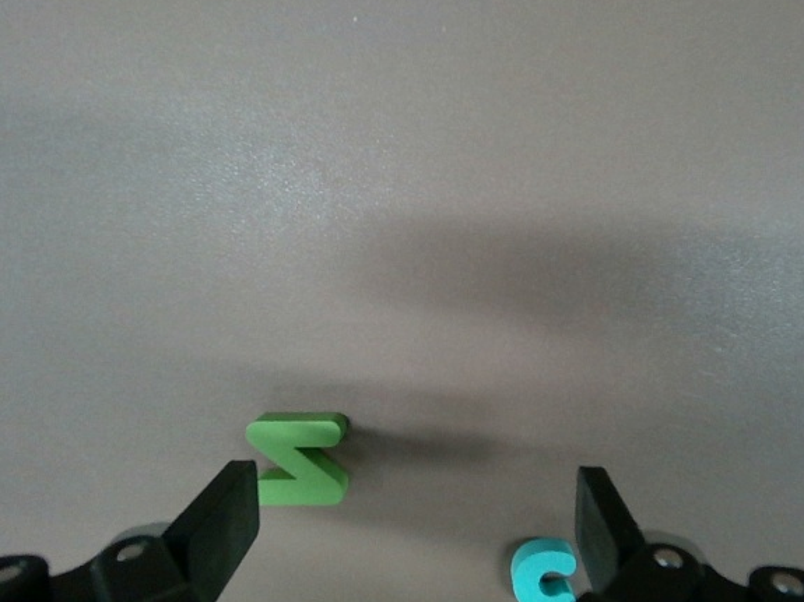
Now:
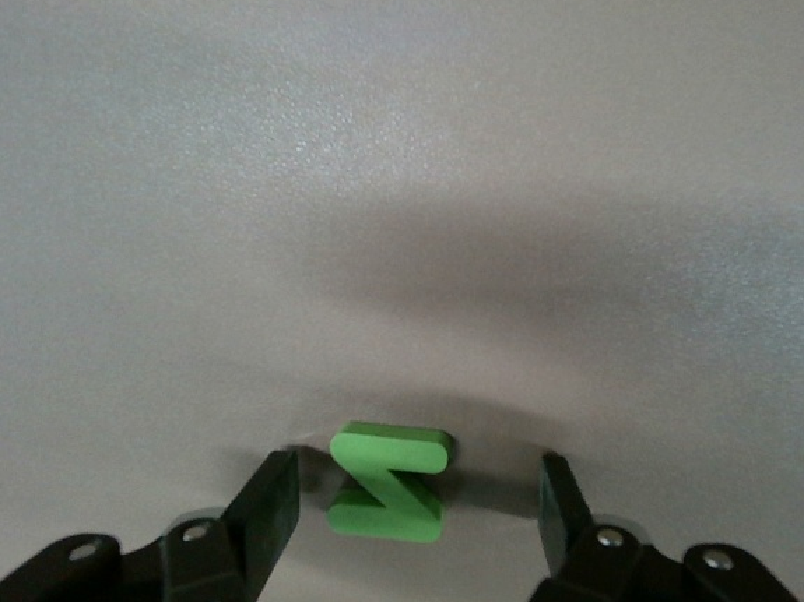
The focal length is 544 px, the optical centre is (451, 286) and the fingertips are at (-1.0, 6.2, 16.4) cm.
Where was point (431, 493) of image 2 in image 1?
[334, 463]
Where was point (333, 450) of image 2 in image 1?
[248, 435]
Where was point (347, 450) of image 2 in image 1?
[259, 435]
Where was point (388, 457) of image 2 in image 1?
[293, 437]
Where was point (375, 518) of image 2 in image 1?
[288, 489]
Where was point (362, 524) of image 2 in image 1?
[279, 495]
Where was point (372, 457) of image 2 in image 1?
[281, 438]
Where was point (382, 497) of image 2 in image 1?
[293, 471]
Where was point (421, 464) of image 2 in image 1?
[320, 440]
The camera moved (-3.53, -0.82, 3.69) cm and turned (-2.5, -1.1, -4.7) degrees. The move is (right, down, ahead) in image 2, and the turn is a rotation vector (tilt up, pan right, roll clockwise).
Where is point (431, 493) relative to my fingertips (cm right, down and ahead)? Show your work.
Same point in image 1: (334, 463)
Lens distortion: small
With the camera's turn undone = (334, 463) rotated by (2.5, 1.1, 4.7) degrees = (333, 427)
Parallax in x = 333 − 431 = -98 px
Pixels from centre = 333 − 451 = -118 px
Depth = (focal length × move right − pixels from centre × move ahead) / parallax = (544 × (-3.53) − (-118) × 3.69) / (-98) = (-1920.32 − (-435.42)) / (-98) = -1484.9 / (-98) = 15.2 cm
Right of the camera = (x − centre x) × depth / focal length = (431 − 451) × 15.2 / 544 = -0.6 cm
Down from the camera = (y − centre y) × depth / focal length = (493 − 286) × 15.2 / 544 = 5.8 cm
Offset = (right, down, depth) − fingertips = (-0.6, 5.8, 15.2) − (-1.0, 6.2, 16.4) = (0.4, -0.4, -1.2) cm
Between the fingers? yes
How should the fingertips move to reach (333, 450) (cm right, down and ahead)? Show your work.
Same point in image 1: (248, 435)
Lens distortion: small
With the camera's turn undone = (248, 435) rotated by (2.5, 1.1, 4.7) degrees = (251, 393)
Parallax in x = 251 − 333 = -82 px
Pixels from centre = 251 − 451 = -200 px
Depth = (focal length × move right − pixels from centre × move ahead) / parallax = (544 × (-3.53) − (-200) × 3.69) / (-82) = (-1920.32 − (-738)) / (-82) = -1182.32 / (-82) = 14.4 cm
Right of the camera = (x − centre x) × depth / focal length = (333 − 451) × 14.4 / 544 = -3.1 cm
Down from the camera = (y − centre y) × depth / focal length = (450 − 286) × 14.4 / 544 = 4.3 cm
Offset = (right, down, depth) − fingertips = (-3.1, 4.3, 14.4) − (-1.0, 6.2, 16.4) = (-2.1, -1.9, -2.0) cm
Between the fingers? no
